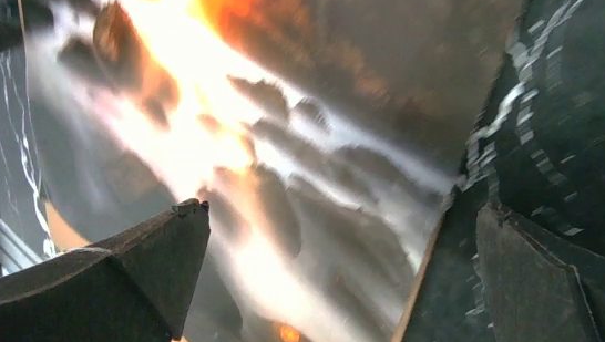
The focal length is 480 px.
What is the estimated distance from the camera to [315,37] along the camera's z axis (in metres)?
0.170

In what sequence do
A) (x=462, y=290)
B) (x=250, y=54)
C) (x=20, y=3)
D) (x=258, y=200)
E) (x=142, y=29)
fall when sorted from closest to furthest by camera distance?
(x=462, y=290)
(x=250, y=54)
(x=258, y=200)
(x=142, y=29)
(x=20, y=3)

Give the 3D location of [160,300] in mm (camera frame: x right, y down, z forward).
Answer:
(-33, 31, 120)

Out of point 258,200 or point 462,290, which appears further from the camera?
point 258,200

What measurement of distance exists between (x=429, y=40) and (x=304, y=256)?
0.110 m

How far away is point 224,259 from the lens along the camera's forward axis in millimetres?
253

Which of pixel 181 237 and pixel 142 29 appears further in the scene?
pixel 142 29

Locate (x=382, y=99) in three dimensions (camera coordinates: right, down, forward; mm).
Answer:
(27, -24, 159)

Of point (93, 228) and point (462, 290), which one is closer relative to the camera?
point (462, 290)

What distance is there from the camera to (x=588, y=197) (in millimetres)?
124

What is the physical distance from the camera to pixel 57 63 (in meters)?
0.313

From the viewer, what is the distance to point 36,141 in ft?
1.257

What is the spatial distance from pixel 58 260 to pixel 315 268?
0.399ft

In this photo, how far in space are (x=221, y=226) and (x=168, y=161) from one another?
46mm

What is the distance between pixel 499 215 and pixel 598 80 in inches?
1.71

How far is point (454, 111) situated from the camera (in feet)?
0.468

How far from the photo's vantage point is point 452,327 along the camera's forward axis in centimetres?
16.9

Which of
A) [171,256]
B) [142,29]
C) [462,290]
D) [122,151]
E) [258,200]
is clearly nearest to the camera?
[171,256]

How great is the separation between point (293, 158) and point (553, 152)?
0.333 feet

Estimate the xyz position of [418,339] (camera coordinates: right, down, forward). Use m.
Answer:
(0.045, 0.064, 0.182)

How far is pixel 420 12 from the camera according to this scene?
14.0cm

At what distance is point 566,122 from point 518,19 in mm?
31

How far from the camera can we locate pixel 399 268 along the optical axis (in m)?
0.177
